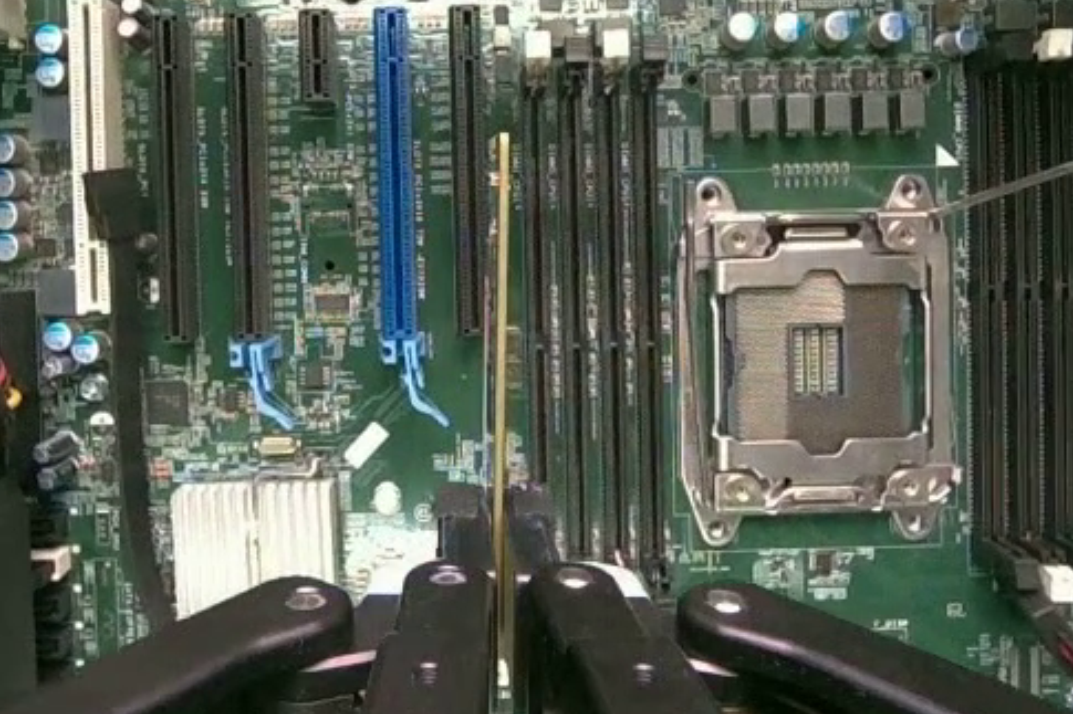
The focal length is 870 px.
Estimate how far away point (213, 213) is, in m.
0.245
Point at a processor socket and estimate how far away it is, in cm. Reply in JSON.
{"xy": [815, 312], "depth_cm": 24.1}
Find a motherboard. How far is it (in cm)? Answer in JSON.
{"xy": [731, 54], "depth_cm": 24.3}
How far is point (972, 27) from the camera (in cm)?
24.2
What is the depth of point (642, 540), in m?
0.242
